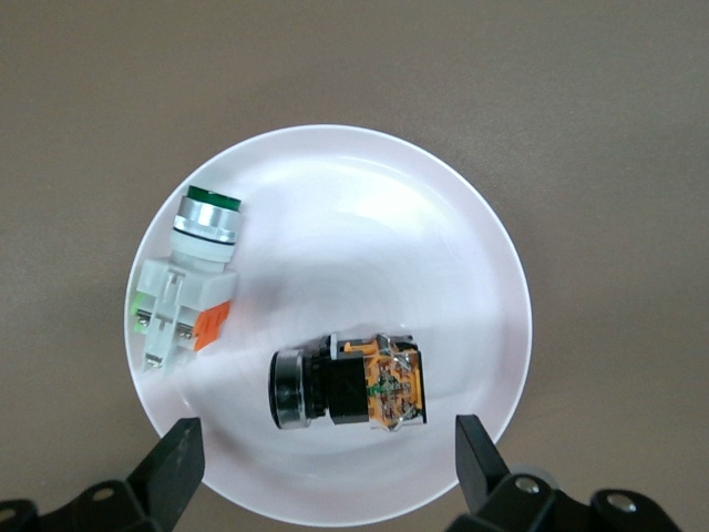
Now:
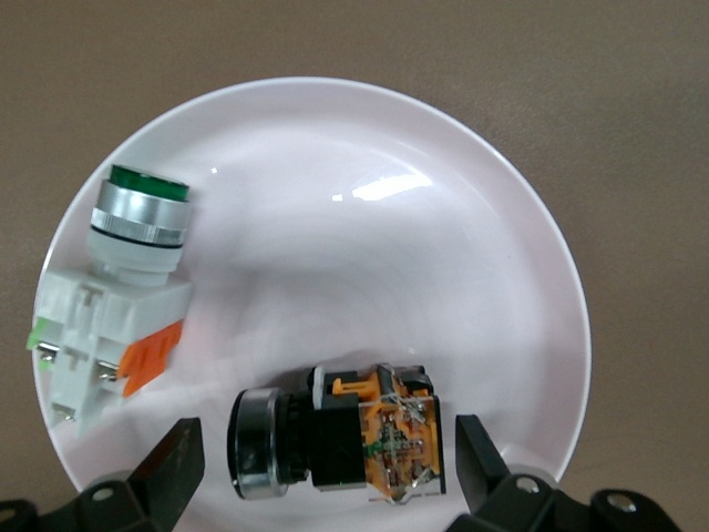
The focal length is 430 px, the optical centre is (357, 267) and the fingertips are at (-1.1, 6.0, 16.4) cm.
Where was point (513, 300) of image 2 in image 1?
[477, 287]
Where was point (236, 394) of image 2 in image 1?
[272, 354]
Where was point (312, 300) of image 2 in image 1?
[328, 285]
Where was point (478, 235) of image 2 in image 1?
[451, 237]
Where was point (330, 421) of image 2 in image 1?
[343, 367]
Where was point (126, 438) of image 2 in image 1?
[186, 391]
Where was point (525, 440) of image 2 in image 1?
[485, 395]
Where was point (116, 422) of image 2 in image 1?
[180, 380]
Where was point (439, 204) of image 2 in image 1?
[423, 214]
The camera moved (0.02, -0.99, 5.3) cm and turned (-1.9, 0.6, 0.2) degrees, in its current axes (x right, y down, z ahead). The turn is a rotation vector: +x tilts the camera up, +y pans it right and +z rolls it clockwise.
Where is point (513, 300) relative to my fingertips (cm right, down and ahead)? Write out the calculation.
Same point in image 1: (477, 287)
Lens distortion: small
With the camera's turn undone = (477, 287) rotated by (1.9, -0.6, -0.2) degrees = (472, 272)
Disparity in x = 472 - 513 = -41 px
Pixels from centre = 472 - 357 = 115 px
Depth = (focal length * move right - pixels from centre * move ahead) / disparity = (430 * 0.02 - 115 * 5.3) / (-41) = (8.6 - 609.5) / (-41) = -600.9 / (-41) = 14.7 cm
Right of the camera = (x - centre x) * depth / focal length = (513 - 357) * 14.7 / 430 = 5.3 cm
Down from the camera = (y - centre y) * depth / focal length = (300 - 267) * 14.7 / 430 = 1.1 cm
From the fingertips = (right, down, depth) - fingertips = (5.3, 1.1, 14.7) - (-1.1, 6.0, 16.4) = (6.4, -4.9, -1.7) cm
Between the fingers? no
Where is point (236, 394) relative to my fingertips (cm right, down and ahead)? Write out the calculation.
Same point in image 1: (272, 354)
Lens distortion: small
With the camera's turn undone = (272, 354) rotated by (1.9, -0.6, -0.2) degrees = (268, 340)
Disparity in y = 340 - 394 = -54 px
Pixels from centre = 340 - 267 = 73 px
Depth = (focal length * move down - pixels from centre * move ahead) / disparity = (430 * (-0.99) - 73 * 5.3) / (-54) = (-425.7 - 386.9) / (-54) = -812.6 / (-54) = 15.0 cm
Right of the camera = (x - centre x) * depth / focal length = (236 - 357) * 15.0 / 430 = -4.2 cm
Down from the camera = (y - centre y) * depth / focal length = (394 - 267) * 15.0 / 430 = 4.4 cm
From the fingertips = (right, down, depth) - fingertips = (-4.2, 4.4, 15.0) - (-1.1, 6.0, 16.4) = (-3.1, -1.6, -1.4) cm
Between the fingers? maybe
